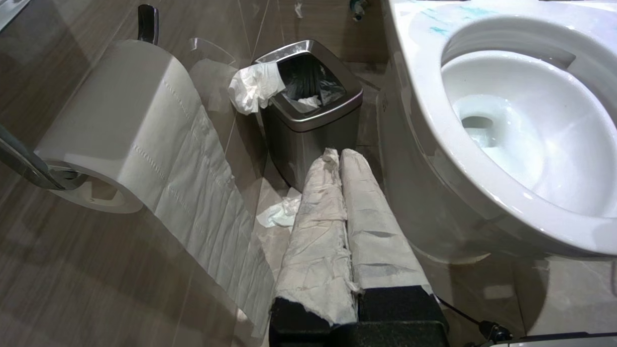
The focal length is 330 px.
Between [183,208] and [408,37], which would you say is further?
[408,37]

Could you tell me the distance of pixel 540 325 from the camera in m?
0.708

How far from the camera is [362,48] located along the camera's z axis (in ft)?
3.749

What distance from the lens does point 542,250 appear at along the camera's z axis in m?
0.389

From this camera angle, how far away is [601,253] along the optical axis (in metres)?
0.336

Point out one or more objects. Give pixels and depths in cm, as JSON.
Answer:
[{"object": "steel bin", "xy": [311, 116], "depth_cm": 63.1}]

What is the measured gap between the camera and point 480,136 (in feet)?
2.277

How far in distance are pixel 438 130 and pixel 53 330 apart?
0.458 meters

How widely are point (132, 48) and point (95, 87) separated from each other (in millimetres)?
41

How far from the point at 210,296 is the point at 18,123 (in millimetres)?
422

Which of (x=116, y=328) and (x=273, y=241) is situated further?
(x=273, y=241)

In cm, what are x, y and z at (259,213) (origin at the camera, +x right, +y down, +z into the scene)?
(-13.2, 10.7, 86.6)

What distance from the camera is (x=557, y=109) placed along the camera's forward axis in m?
0.597

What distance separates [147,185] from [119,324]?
21.8 cm

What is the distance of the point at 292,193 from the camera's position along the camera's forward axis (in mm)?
870

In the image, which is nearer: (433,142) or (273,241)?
(433,142)

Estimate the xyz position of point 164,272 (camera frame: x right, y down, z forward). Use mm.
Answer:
(-182, 125, 407)

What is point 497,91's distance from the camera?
2.171 feet
